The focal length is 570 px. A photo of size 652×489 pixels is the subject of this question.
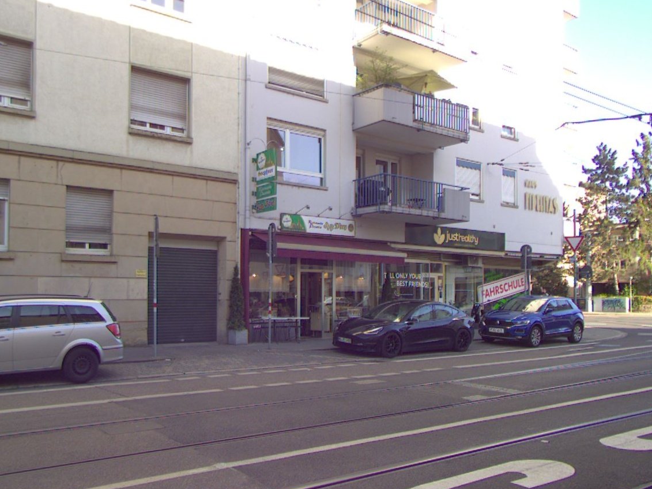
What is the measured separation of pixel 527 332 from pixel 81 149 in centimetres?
1407

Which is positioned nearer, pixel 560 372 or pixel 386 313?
pixel 560 372

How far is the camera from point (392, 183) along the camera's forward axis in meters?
18.8

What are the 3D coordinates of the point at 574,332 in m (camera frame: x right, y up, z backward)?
(8.39, -2.92, -20.30)

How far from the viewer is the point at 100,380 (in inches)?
377

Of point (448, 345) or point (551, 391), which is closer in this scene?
point (551, 391)

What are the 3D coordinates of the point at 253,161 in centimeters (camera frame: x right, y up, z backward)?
(-217, 236, -1684)

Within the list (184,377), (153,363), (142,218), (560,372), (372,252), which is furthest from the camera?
(372,252)

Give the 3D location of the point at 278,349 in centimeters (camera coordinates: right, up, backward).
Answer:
(-123, -257, -1428)

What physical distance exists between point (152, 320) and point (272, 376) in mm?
4453

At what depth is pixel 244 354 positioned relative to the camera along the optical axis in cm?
1309

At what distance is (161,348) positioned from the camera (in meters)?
13.5

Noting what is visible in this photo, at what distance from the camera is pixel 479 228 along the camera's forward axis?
23826mm

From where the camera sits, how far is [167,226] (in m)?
15.1

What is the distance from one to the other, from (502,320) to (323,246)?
6172 millimetres

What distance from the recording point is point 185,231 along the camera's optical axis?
1548 cm

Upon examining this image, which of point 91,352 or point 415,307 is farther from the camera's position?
point 415,307

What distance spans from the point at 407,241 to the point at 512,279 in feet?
29.7

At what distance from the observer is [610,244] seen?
234 ft

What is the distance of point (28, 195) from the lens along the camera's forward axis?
12825mm

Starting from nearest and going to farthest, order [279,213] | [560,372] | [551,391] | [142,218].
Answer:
[551,391] < [560,372] < [142,218] < [279,213]

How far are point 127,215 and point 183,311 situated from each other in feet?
10.0

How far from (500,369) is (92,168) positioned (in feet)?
34.2
